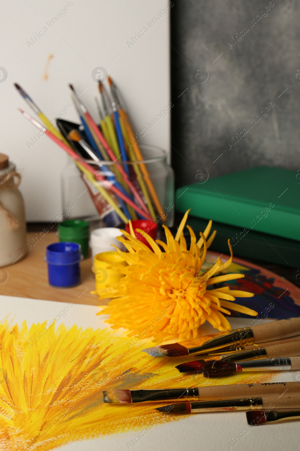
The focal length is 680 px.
Hey, how wide's the blue paint jar located at (64, 264)?
1) 3.6 inches
2) 1.1 inches
3) 2.0 inches
4) 6.4 inches
2)
The yellow paint jar located at (106, 268) — how wide is it in reality?
1) 2.2 inches
2) 1.1 inches
3) 0.6 inches
4) 4.2 inches
2)
What's your best estimate of how long the flat paintbrush located at (82, 163) is?
1) 14.2 inches
2) 6.5 inches
3) 3.0 inches
2)
To pick up the green paint jar located at (75, 233), how wide is it across?
1) 0.7 inches
2) 1.3 inches
2)
depth of the green paint jar located at (75, 233)
1) 55.1 inches
2) 26.2 inches
2)
Need to know how long the blue paint jar located at (64, 264) is before moving on.
1) 1.0 inches
2) 2.7 inches
3) 0.6 inches
4) 1.6 inches
4)
longest dimension the paintbrush located at (140, 157)
1) 6.4 inches
2) 12.1 inches
1)
